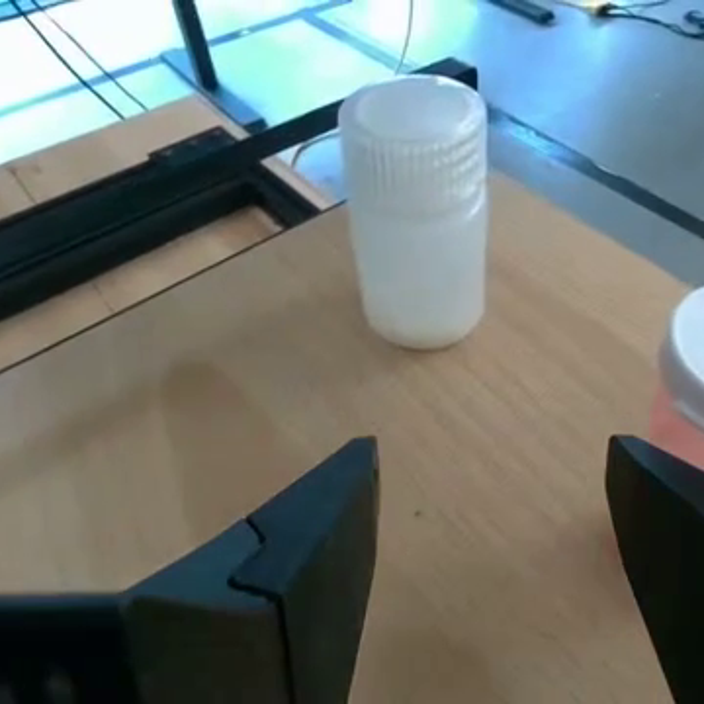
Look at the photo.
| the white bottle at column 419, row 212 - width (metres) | 0.033 |
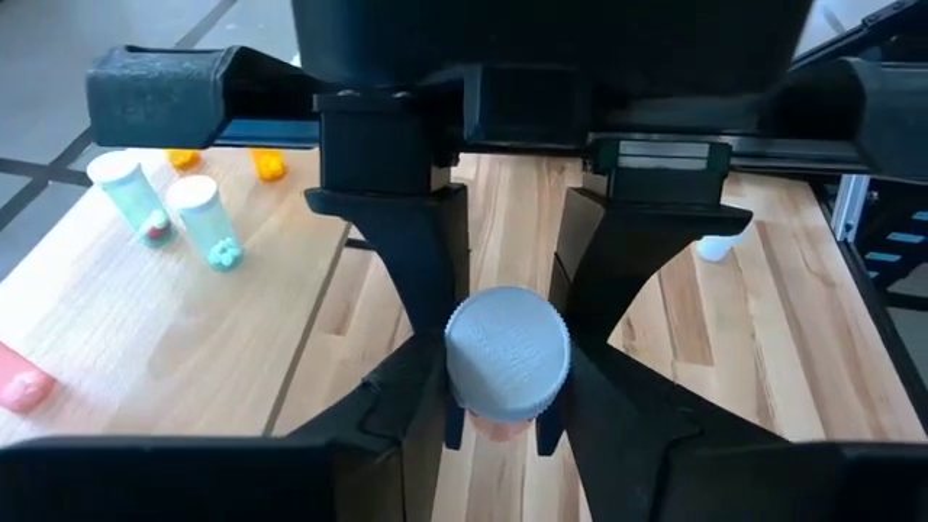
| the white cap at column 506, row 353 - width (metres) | 0.025 |
